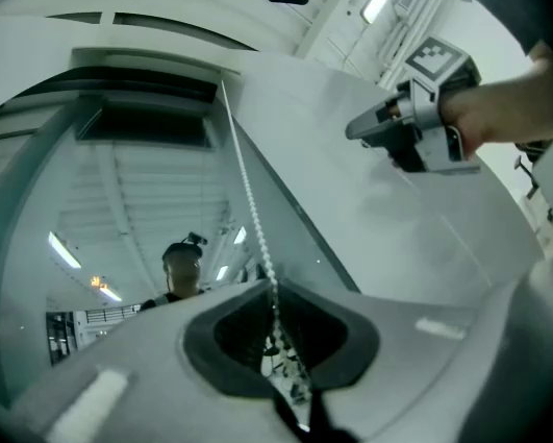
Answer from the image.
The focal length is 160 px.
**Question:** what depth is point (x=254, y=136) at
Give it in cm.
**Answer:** The camera is 56.0cm from point (x=254, y=136).

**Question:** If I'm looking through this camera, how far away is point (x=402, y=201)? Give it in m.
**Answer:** Somewhere near 0.240m.

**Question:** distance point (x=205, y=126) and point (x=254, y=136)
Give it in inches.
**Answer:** approx 25.2in

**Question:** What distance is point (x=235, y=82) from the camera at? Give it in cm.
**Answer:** Estimated at 63.8cm.

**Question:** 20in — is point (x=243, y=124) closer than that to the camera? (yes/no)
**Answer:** no

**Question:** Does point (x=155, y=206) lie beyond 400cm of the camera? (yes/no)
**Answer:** no

